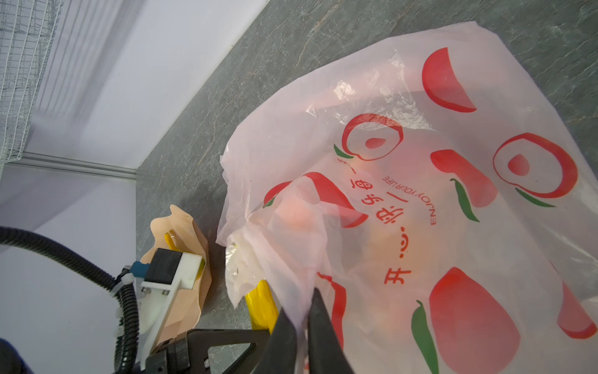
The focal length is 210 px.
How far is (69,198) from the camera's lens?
664mm

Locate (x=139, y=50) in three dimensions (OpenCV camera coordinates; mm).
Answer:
(-375, -280, 481)

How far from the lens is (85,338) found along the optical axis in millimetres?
562

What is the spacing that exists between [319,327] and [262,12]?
0.55 meters

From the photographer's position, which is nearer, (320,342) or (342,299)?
(320,342)

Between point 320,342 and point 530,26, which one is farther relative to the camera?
point 530,26

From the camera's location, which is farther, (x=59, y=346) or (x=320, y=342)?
(x=59, y=346)

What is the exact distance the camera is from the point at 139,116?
0.62 m

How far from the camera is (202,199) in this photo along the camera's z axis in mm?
487

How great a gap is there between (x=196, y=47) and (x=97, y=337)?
774 millimetres

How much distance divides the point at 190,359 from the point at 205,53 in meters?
0.58

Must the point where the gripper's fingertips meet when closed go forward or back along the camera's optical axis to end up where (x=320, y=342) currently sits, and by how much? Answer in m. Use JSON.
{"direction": "back", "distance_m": 0.030}

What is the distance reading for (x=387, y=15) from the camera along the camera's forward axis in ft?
0.93

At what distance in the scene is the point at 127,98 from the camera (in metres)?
0.57

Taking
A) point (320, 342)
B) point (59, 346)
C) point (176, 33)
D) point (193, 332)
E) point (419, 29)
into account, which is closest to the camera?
point (320, 342)

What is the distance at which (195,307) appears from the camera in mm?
389

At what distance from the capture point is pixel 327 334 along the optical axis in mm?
67

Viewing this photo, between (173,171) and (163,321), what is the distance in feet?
1.61

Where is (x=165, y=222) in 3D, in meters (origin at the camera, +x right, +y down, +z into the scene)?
(-0.276, 0.079, 0.424)

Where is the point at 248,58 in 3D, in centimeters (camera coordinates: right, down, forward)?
(-11.7, -24.9, 45.6)

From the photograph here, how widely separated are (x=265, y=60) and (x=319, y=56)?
0.439 ft

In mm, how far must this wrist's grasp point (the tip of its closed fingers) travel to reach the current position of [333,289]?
28

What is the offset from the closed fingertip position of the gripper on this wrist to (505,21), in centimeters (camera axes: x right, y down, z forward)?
(20.4, -20.0, 11.5)

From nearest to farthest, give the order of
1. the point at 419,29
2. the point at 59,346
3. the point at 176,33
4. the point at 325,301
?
the point at 325,301
the point at 419,29
the point at 176,33
the point at 59,346

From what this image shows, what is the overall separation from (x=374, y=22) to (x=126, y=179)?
0.95 m

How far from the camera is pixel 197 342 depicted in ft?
0.61

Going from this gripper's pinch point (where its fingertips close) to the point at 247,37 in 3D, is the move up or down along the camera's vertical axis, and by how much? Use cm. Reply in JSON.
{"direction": "up", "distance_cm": 35.0}
